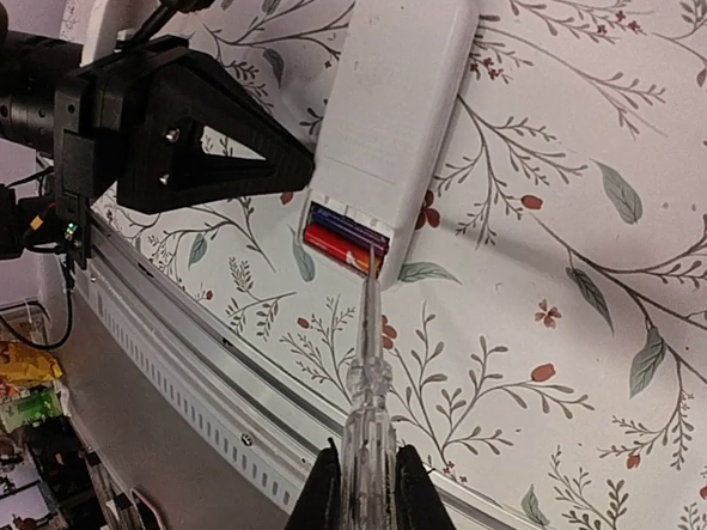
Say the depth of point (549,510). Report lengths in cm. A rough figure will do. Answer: 16
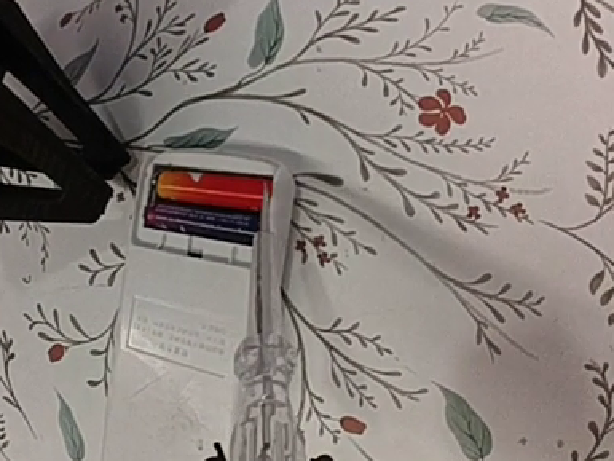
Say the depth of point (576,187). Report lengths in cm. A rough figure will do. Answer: 14
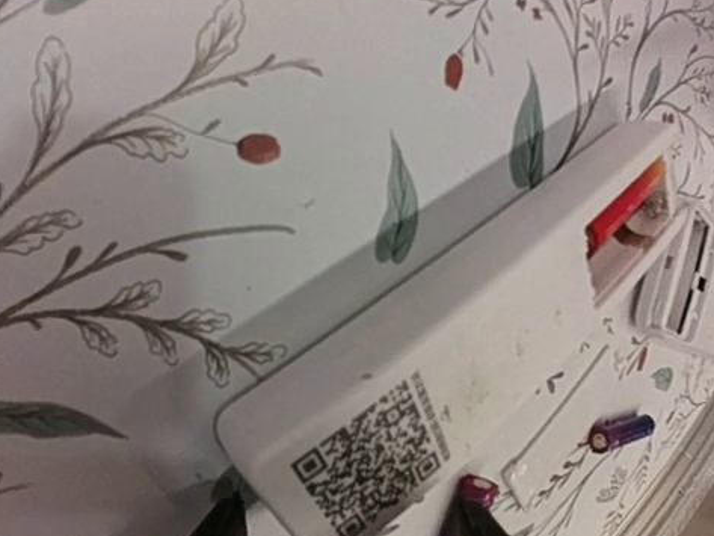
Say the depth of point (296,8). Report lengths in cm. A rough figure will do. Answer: 9
